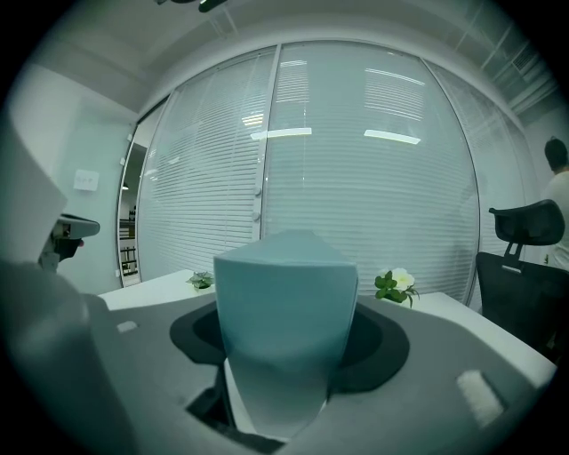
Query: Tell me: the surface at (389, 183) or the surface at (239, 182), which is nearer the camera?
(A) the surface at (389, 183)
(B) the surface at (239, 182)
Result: A
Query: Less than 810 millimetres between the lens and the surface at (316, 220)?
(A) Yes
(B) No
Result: A
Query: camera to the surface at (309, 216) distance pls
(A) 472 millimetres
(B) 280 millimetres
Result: A
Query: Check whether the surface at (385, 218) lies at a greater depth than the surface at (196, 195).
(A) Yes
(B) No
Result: B
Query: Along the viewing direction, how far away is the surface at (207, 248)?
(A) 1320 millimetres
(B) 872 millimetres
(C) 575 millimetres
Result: C
